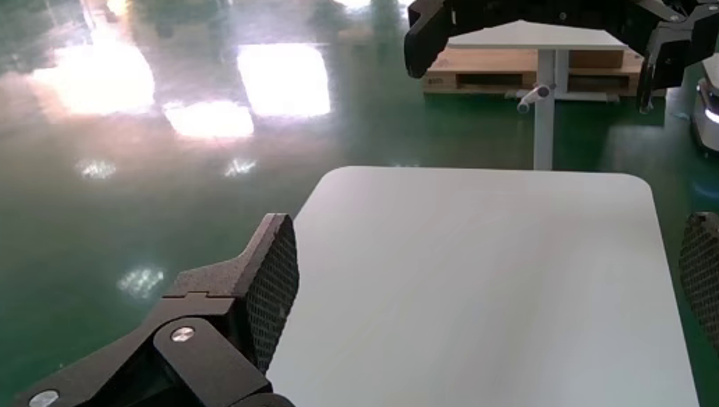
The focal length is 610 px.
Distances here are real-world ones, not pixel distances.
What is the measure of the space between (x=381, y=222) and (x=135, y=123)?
8.195 feet

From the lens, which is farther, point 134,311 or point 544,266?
point 134,311

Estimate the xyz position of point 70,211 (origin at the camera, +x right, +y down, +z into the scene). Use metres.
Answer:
(-1.117, 0.029, 2.536)

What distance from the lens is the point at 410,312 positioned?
30.16 inches

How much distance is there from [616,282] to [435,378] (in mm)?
299

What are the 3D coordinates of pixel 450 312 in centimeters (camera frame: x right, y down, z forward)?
(11.7, 13.9, 76.2)

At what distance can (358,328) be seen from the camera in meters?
0.750

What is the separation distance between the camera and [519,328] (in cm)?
73.4

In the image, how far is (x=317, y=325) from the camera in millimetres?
757

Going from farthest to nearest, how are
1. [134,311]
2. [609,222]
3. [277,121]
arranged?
[277,121] → [134,311] → [609,222]

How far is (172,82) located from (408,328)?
3.055 meters

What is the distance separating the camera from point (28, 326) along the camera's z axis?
80.30 inches

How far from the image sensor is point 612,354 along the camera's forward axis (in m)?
0.689

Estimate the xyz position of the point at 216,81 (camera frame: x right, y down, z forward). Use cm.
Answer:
(-77.3, -67.5, 347.5)

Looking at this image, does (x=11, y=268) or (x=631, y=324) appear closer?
(x=631, y=324)

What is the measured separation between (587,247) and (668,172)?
1.488m

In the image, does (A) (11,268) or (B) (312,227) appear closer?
(B) (312,227)

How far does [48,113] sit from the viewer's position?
327.5 centimetres

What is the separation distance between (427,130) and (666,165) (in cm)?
111.6

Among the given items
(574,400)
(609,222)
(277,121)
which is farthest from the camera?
(277,121)

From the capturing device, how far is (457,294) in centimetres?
78.6

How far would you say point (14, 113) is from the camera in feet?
10.817

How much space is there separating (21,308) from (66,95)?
65.83 inches
